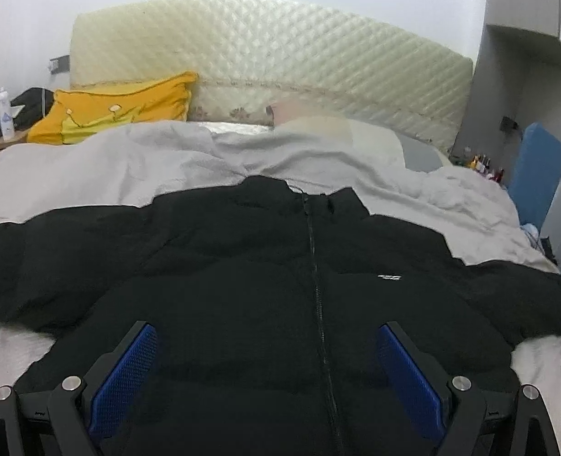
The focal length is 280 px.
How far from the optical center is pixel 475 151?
1.171 metres

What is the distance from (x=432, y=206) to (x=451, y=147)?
805mm

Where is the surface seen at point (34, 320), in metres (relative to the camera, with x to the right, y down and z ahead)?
(-0.265, 0.095, 0.205)

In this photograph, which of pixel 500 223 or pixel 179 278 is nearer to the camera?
pixel 179 278

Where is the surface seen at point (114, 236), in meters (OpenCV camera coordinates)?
(-0.207, 0.008, 0.310)

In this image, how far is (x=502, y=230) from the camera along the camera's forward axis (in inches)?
24.33

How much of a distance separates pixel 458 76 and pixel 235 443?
1413 mm

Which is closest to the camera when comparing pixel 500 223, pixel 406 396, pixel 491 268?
pixel 406 396

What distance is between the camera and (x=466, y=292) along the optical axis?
0.342 meters

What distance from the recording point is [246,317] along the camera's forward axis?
0.266 m

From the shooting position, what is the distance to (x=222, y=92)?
38.58 inches

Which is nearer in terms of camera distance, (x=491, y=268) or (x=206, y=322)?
(x=206, y=322)

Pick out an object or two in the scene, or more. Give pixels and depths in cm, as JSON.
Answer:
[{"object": "quilted headboard", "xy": [272, 47], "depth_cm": 91.1}, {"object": "black puffer jacket", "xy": [272, 284], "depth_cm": 31.1}, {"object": "yellow pillow", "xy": [112, 111], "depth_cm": 78.6}, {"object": "rumpled grey duvet", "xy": [163, 166], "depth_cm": 51.5}]

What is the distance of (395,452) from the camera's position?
15.8cm

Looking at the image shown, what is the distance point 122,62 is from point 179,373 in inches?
45.83

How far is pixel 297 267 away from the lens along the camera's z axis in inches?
13.60

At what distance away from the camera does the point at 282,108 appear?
932 millimetres

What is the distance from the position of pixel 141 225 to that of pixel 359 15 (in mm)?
1076
